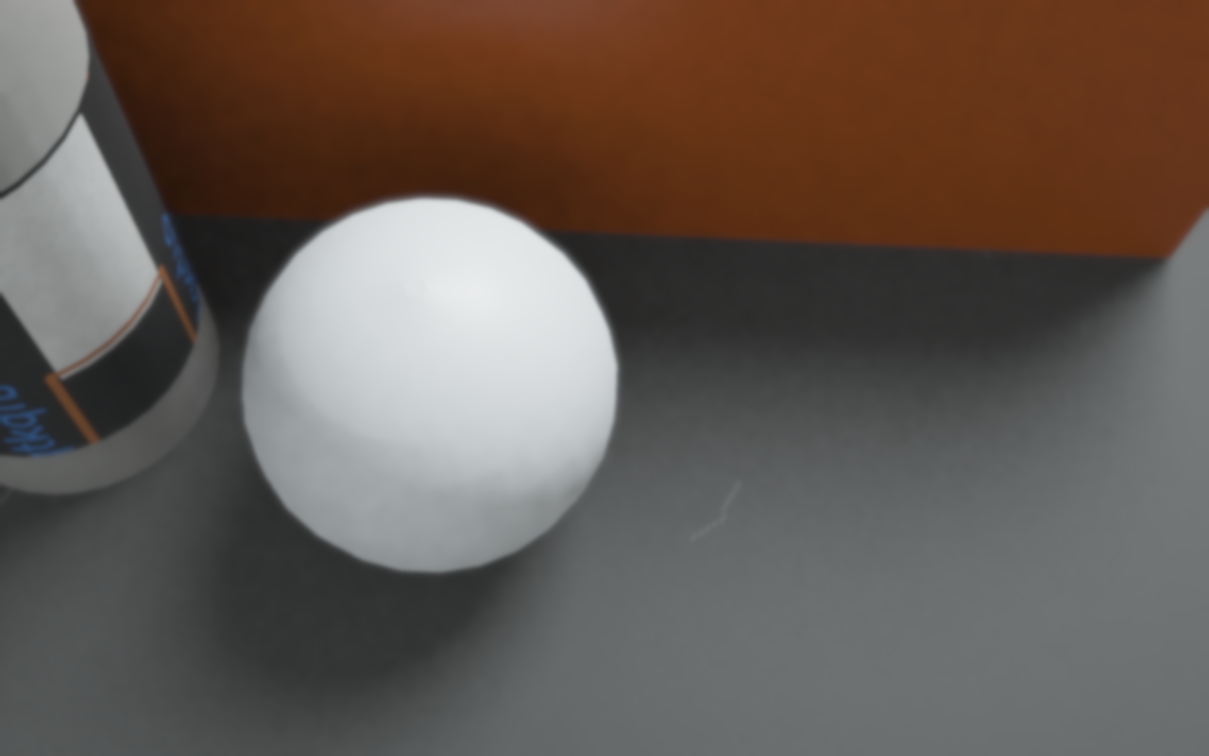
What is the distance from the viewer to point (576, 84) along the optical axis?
217 millimetres

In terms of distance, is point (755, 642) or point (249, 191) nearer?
point (755, 642)

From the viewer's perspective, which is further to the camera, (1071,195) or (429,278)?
(1071,195)

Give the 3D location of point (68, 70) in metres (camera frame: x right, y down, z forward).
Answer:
(-0.066, -0.038, 0.164)

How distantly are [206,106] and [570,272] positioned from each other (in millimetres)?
74

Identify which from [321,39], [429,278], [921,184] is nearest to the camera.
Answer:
[429,278]

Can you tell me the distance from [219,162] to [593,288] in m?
0.071

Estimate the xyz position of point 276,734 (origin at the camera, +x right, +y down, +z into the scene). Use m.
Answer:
(-0.051, 0.056, 0.208)

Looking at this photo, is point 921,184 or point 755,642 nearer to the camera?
point 755,642

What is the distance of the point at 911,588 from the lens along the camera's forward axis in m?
0.223

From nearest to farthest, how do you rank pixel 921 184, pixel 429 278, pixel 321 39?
pixel 429 278 < pixel 321 39 < pixel 921 184

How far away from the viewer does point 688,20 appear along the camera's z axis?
203 mm

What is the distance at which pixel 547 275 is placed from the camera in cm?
19.0

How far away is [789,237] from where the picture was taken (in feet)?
0.832

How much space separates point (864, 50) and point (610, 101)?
1.65 inches

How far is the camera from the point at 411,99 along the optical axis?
22.1cm

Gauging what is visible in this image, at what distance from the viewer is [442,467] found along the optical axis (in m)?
0.180

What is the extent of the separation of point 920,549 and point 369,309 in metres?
0.105

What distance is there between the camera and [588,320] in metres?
0.194

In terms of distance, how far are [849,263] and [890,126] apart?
3.6 cm

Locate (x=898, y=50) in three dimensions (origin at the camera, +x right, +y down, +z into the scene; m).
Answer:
(0.046, -0.051, 0.207)

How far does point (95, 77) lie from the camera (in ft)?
0.571
